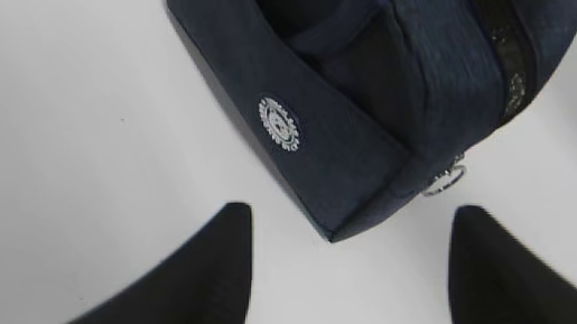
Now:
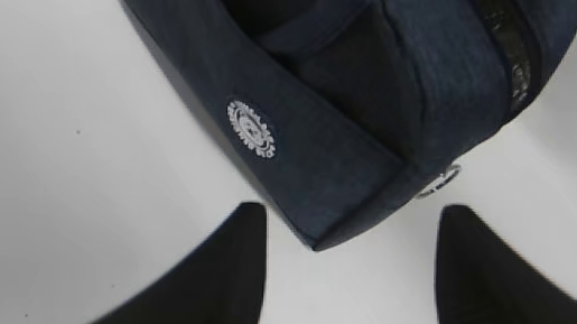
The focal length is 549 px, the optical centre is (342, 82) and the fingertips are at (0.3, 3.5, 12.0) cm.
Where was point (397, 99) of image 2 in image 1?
[405, 92]
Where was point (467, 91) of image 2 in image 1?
[465, 87]
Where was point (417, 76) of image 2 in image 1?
[421, 71]
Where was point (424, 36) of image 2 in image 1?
[428, 37]
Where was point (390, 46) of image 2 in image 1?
[399, 44]
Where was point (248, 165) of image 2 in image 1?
[272, 159]
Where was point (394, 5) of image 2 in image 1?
[404, 8]
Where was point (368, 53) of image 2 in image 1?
[380, 50]
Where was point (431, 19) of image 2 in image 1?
[436, 23]
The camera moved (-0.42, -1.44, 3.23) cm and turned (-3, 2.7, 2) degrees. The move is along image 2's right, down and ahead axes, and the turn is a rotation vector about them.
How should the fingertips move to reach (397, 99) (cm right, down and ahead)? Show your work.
Same point in image 1: (405, 92)
Lens distortion: small
With the camera's turn undone = (405, 92) rotated by (3, -2.7, -2) degrees = (379, 62)
Disparity in y = 62 - 99 = -37 px
Pixels from centre = 62 - 82 = -20 px
Depth = (focal length * move down - pixels from centre * move ahead) / disparity = (549 * (-1.44) - (-20) * 3.23) / (-37) = (-790.56 - (-64.6)) / (-37) = -725.96 / (-37) = 19.6 cm
Right of the camera = (x - centre x) * depth / focal length = (397 - 342) * 19.6 / 549 = 2.0 cm
Down from the camera = (y - centre y) * depth / focal length = (99 - 82) * 19.6 / 549 = 0.6 cm
Offset = (right, down, depth) - fingertips = (2.0, 0.6, 19.6) - (0.3, 3.5, 12.0) = (1.7, -2.9, 7.6) cm
Between the fingers? no
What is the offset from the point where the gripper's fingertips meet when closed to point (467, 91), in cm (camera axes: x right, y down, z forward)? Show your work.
Same point in image 1: (465, 87)
Lens distortion: small
With the camera's turn undone = (465, 87) rotated by (3, -2.7, -2) degrees = (438, 55)
Disparity in y = 55 - 91 = -36 px
Pixels from centre = 55 - 82 = -27 px
Depth = (focal length * move down - pixels from centre * move ahead) / disparity = (549 * (-1.44) - (-27) * 3.23) / (-36) = (-790.56 - (-87.21)) / (-36) = -703.35 / (-36) = 19.5 cm
Right of the camera = (x - centre x) * depth / focal length = (467 - 342) * 19.5 / 549 = 4.4 cm
Down from the camera = (y - centre y) * depth / focal length = (91 - 82) * 19.5 / 549 = 0.3 cm
Offset = (right, down, depth) - fingertips = (4.4, 0.3, 19.5) - (0.3, 3.5, 12.0) = (4.1, -3.2, 7.5) cm
Between the fingers? no
